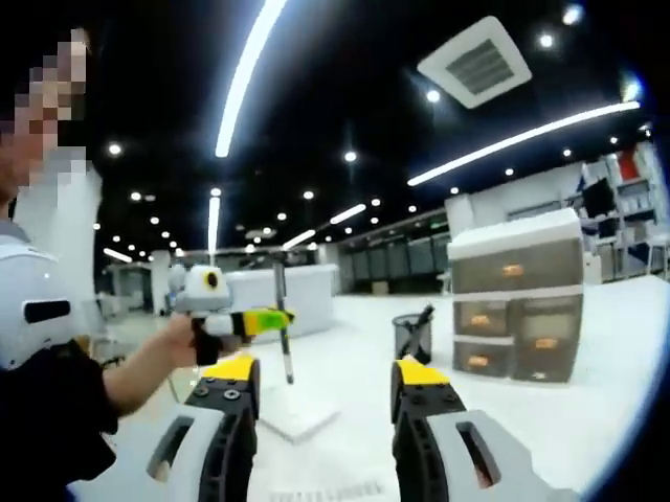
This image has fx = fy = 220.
### I need to know: is pixel (x=306, y=443) nearer the camera than pixel (x=501, y=144) is? True or false?
true

### distance from camera to pixel (x=363, y=446), in centimeters? Round it. Answer in a sentence.
The z-distance from the camera to pixel (x=363, y=446) is 19 centimeters.

### Report the depth value at pixel (x=424, y=209). Report lengths in centimeters. Round it. Answer in a sentence.
Pixel (x=424, y=209) has a depth from the camera of 519 centimeters.

### Please report the distance between the lens and pixel (x=219, y=282). Report lengths in centimeters. Round it. Answer in a sentence.
Measured from the camera, pixel (x=219, y=282) is 29 centimeters away.

### What is the distance between the camera and pixel (x=462, y=321), in centimeters? Round it. Answer in a sentence.
From the lens, pixel (x=462, y=321) is about 30 centimeters away.

### distance from camera to pixel (x=289, y=220), in centimeters? Round it. Answer in a sentence.
In camera coordinates, pixel (x=289, y=220) has a depth of 564 centimeters.

